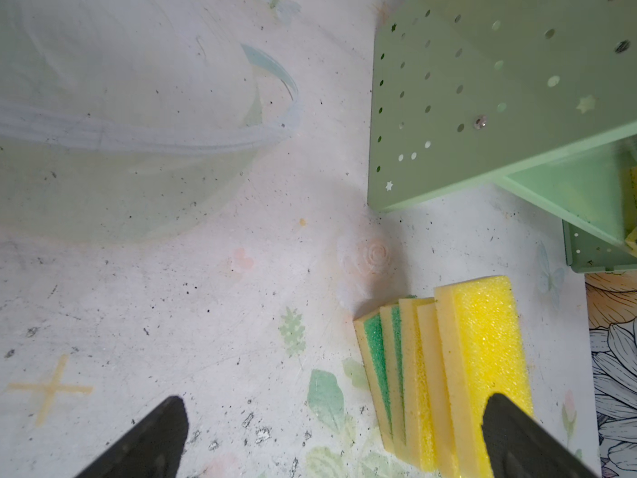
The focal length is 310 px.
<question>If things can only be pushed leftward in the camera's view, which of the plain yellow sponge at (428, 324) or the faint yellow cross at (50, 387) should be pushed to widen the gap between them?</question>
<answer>the faint yellow cross</answer>
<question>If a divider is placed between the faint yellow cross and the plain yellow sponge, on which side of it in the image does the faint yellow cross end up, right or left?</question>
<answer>left</answer>
